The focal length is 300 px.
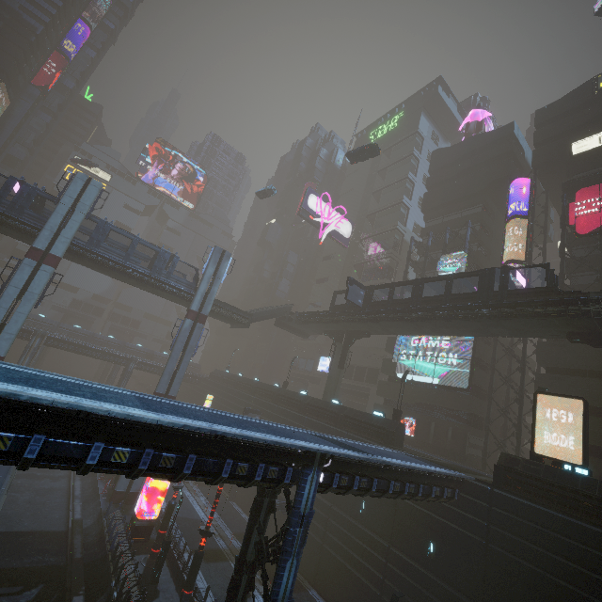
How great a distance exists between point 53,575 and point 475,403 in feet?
119

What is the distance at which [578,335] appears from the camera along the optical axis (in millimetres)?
20531

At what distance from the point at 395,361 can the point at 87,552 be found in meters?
34.3

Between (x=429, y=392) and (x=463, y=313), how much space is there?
44.9 feet

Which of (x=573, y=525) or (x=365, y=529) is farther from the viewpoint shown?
(x=365, y=529)

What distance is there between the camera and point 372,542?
22.0 m

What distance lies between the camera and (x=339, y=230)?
210 ft

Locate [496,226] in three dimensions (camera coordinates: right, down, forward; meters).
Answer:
(26.71, -10.23, 41.19)

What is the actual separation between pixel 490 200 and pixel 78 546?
55.3 meters

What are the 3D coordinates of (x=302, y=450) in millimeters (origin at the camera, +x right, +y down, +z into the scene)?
(56, 5924, 11961)

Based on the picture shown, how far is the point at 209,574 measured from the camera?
2209 centimetres

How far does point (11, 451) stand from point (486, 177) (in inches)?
1951

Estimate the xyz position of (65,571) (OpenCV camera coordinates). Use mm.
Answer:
(-15595, 17899, 19922)

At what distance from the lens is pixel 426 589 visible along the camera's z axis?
60.4 ft

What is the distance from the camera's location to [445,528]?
18.9m

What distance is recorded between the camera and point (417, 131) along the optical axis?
63219 mm

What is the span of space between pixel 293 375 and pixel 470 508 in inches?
1801

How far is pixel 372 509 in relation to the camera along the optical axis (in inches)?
909

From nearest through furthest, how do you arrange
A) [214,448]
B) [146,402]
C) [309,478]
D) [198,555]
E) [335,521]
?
[214,448]
[146,402]
[309,478]
[198,555]
[335,521]

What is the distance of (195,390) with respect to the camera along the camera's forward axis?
59.2m

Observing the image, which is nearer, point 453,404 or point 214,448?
point 214,448

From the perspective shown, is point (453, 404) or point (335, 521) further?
point (453, 404)

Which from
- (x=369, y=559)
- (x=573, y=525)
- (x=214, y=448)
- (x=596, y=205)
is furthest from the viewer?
(x=596, y=205)
